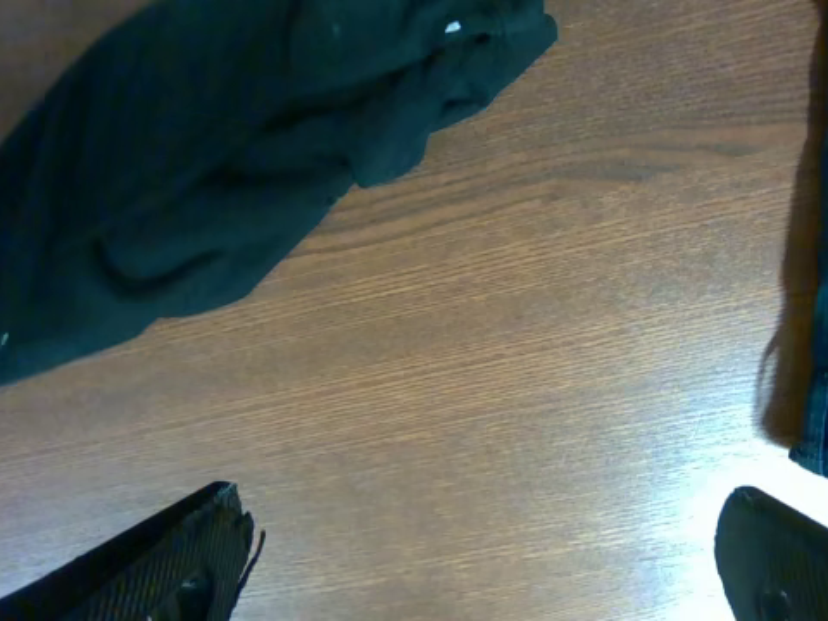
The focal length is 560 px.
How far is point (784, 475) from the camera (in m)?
0.29
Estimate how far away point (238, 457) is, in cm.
30.3
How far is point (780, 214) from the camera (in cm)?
27.8
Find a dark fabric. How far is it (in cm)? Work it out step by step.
Pixel: (238, 106)
Edge pixels: (110, 32), (282, 257)
Span in pixels = √((282 − 110)² + (257 − 32)²) = 283 px
Real span ≈ 14.2 cm
Distance = focal length × real span / span in pixels = 560 × 14.2 / 283 = 28.1 cm
